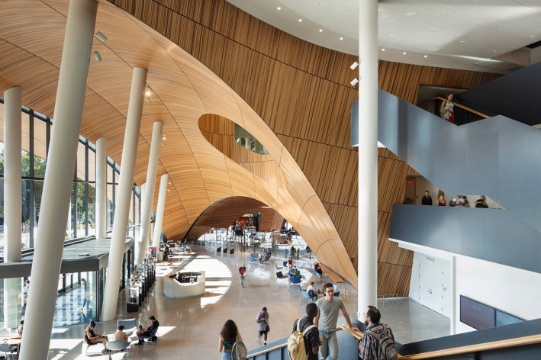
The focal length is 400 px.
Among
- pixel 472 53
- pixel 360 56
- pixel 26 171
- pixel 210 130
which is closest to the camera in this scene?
pixel 360 56

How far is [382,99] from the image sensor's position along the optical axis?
32.5ft

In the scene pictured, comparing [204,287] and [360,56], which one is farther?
[204,287]

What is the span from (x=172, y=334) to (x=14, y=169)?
6730 millimetres

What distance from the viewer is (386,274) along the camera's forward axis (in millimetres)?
14112

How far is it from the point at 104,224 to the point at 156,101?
7.49 m

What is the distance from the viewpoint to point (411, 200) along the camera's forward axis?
14311mm

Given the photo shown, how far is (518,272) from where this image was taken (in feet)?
27.4

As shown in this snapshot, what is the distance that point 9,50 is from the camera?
11248mm

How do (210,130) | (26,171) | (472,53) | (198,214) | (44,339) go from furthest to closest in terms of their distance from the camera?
(198,214)
(210,130)
(26,171)
(472,53)
(44,339)

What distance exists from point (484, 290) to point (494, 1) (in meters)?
6.98

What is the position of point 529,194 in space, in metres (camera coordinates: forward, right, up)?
(6.21, 4.29, -0.24)

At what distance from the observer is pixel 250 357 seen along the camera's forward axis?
25.6ft

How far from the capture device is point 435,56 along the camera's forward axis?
1221cm

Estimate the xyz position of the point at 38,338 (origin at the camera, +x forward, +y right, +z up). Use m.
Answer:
(6.55, -3.57, -2.47)

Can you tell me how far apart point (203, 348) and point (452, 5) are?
1007 centimetres

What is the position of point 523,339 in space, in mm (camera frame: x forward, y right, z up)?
(2760, 1882, -1185)

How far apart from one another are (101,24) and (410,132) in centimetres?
747

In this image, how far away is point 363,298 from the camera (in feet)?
27.9

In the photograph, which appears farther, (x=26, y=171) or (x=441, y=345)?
(x=26, y=171)

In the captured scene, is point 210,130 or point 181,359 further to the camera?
point 210,130

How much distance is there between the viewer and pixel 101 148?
2028cm

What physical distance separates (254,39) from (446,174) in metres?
5.89
